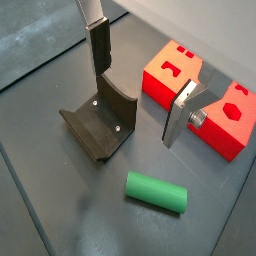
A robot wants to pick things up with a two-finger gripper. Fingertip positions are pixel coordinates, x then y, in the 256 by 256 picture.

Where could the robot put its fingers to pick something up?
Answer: [[151, 214], [156, 176]]

